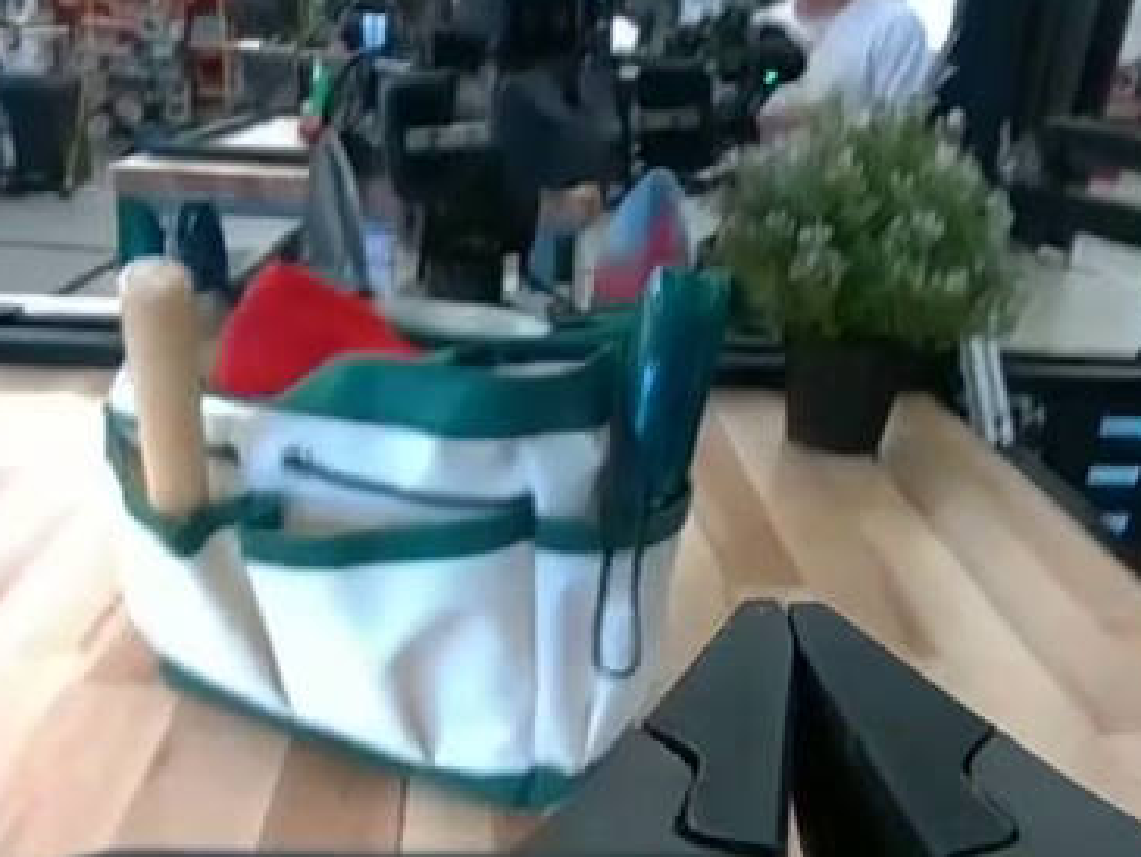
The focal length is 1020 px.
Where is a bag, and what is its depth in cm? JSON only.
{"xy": [404, 598], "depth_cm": 29.6}
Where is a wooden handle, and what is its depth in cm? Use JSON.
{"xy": [154, 289], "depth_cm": 25.1}
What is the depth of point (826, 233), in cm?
58.6
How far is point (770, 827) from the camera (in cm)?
6.2
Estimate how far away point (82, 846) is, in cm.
31.2
